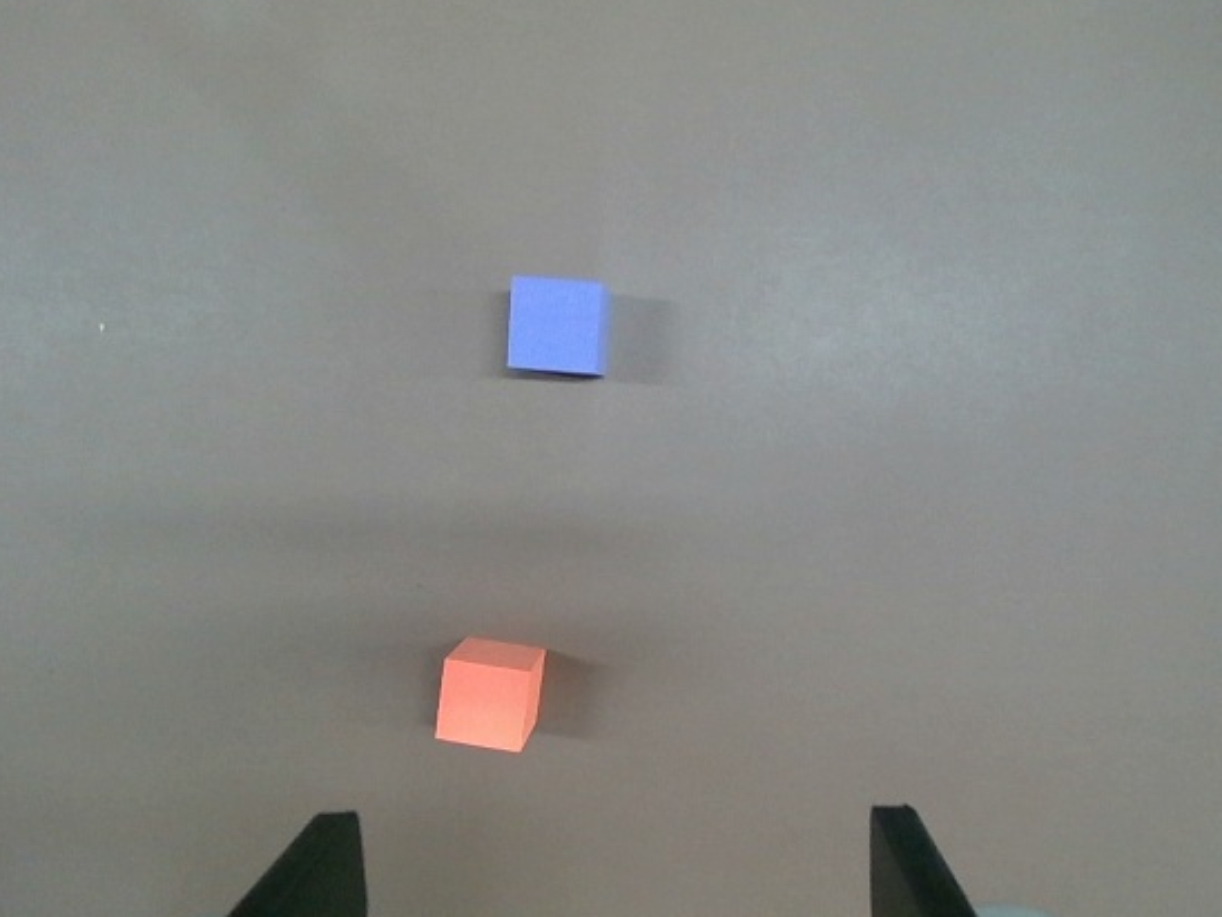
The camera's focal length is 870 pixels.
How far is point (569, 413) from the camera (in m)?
0.64
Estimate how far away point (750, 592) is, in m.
0.65
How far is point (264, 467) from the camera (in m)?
0.65
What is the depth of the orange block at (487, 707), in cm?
62.8
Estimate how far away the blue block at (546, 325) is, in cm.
57.7
